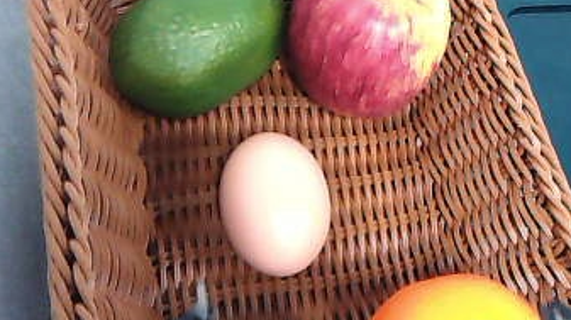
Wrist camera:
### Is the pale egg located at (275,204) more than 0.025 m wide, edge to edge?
Yep

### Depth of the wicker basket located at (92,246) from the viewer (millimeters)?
254 mm.

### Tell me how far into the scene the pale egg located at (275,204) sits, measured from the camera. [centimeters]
It's roughly 29.6 cm from the lens.

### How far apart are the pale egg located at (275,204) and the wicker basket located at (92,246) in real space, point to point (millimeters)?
I'd say 69 mm.

